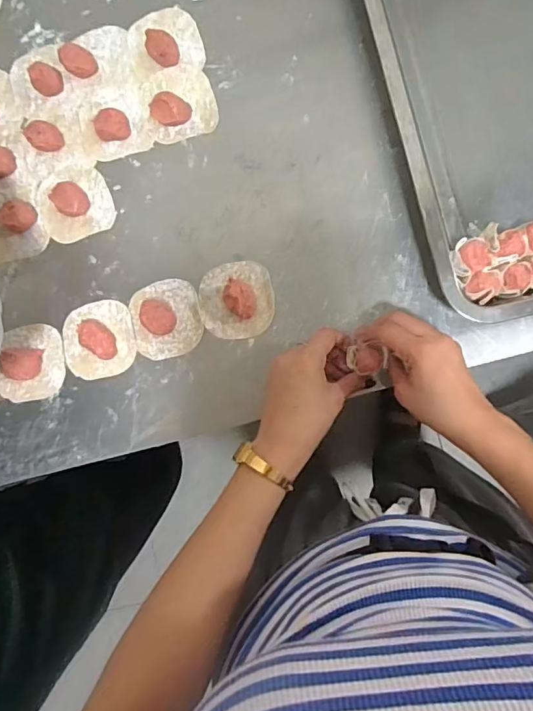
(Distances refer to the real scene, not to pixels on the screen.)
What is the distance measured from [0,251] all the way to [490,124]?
20.79 inches

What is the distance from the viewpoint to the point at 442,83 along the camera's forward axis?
1.567 feet

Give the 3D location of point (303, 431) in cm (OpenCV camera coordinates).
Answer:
(3.1, 6.2, 40.9)

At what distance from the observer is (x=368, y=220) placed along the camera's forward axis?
1.588 ft

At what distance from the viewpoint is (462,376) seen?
1.304 feet

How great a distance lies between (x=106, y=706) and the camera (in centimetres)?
30.7

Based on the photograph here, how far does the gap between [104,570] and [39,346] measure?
37.9 centimetres

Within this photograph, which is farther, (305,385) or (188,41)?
(188,41)

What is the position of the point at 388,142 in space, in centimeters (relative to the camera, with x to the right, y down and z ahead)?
(12.5, -21.9, 48.5)

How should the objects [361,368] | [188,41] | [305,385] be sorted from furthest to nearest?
[188,41], [361,368], [305,385]

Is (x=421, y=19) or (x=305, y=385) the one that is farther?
(x=421, y=19)

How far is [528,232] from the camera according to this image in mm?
434

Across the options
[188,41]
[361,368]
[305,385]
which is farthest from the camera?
[188,41]

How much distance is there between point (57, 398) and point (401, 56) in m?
0.501

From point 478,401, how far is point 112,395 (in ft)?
1.145

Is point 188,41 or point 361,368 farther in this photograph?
point 188,41

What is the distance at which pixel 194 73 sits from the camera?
500mm

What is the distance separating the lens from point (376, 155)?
0.484 m

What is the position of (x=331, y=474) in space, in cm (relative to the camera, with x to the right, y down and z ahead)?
(16.7, 29.9, 126.6)

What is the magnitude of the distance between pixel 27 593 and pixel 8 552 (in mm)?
47

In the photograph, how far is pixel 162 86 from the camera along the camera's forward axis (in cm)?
50.3

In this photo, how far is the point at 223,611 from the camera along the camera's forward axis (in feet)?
1.174

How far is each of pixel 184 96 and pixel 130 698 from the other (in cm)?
51.9
